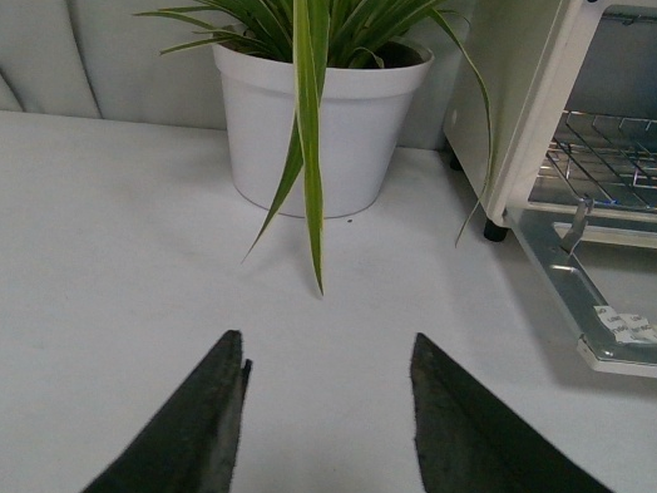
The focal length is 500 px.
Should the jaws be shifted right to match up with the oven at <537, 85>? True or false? true
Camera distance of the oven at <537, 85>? 328 millimetres
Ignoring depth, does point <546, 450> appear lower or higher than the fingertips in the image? lower
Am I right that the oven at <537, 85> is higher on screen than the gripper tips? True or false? true
